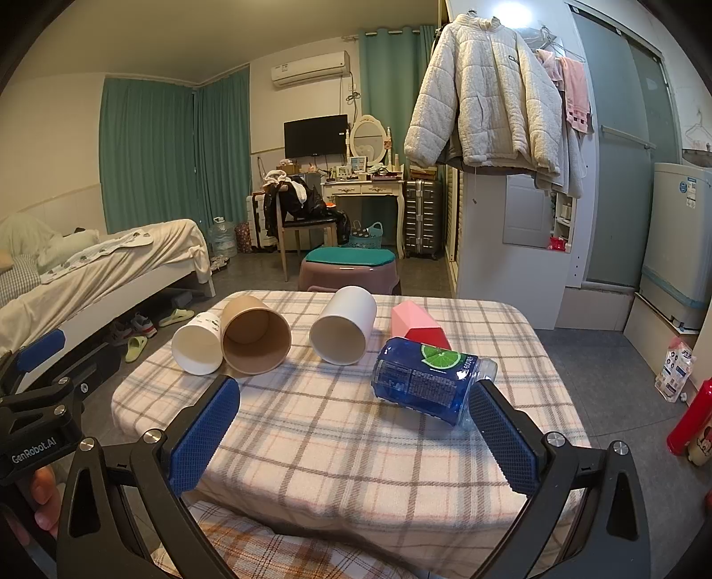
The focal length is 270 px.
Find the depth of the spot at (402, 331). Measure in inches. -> 12.0 in
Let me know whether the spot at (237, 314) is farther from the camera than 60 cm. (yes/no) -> no
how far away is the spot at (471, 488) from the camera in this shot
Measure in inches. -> 6.6 in
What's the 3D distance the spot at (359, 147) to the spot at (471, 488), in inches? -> 111.5 in
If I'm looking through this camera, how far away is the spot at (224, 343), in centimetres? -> 30.6 cm
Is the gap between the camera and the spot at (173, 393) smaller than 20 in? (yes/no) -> yes
